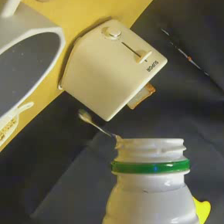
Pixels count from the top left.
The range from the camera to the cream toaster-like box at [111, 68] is forty-eight centimetres.
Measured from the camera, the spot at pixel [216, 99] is one hundred eight centimetres away.
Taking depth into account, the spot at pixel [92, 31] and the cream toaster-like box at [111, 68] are ten centimetres apart.
